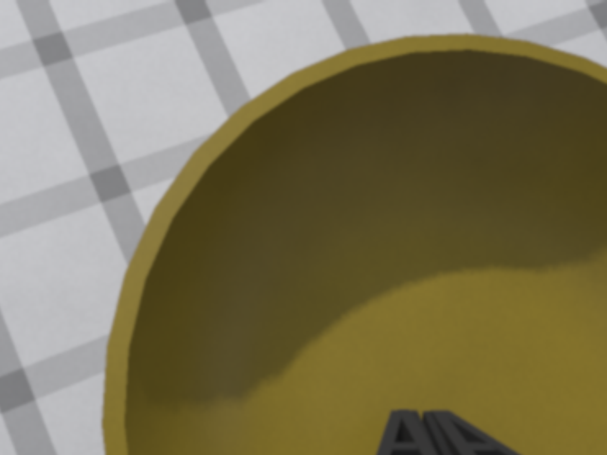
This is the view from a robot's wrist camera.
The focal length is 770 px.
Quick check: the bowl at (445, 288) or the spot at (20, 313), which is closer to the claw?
the bowl

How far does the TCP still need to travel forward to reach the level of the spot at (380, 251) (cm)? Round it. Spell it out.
two centimetres

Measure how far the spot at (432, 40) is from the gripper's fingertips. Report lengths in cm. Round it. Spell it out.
six centimetres

